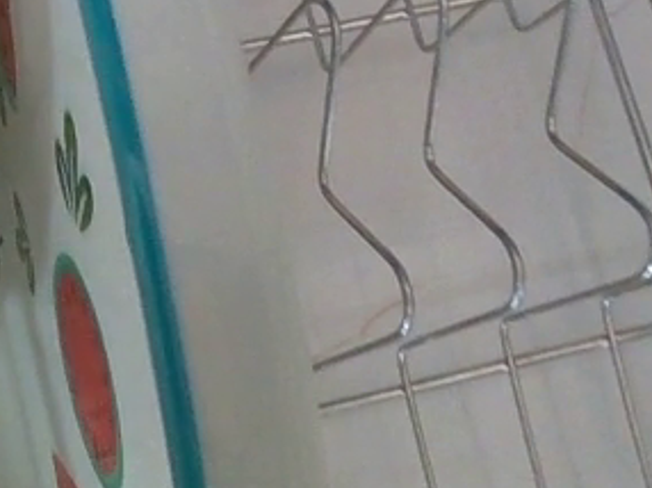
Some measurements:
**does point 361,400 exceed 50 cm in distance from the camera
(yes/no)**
no

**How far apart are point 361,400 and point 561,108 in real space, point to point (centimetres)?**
about 11.5 cm

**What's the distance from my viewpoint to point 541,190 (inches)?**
about 11.4 in

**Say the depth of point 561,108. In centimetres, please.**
about 29.6 cm

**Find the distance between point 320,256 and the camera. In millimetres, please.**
about 278 mm

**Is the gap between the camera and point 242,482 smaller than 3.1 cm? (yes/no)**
no

